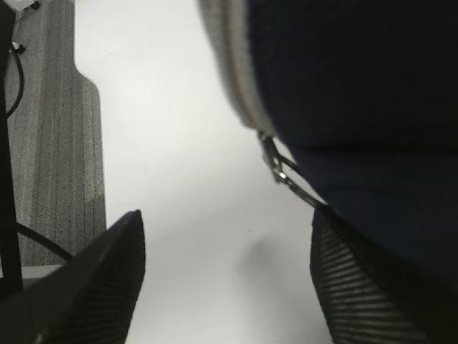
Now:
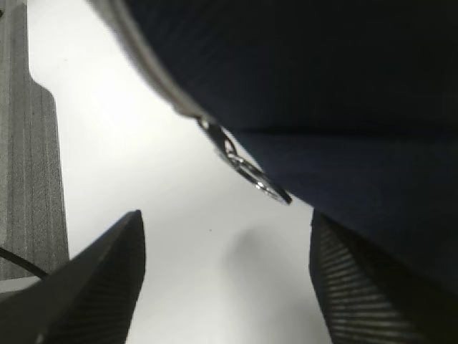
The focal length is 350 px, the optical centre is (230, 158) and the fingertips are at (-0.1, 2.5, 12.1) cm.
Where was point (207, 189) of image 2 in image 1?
[239, 191]
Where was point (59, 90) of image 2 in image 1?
[103, 82]
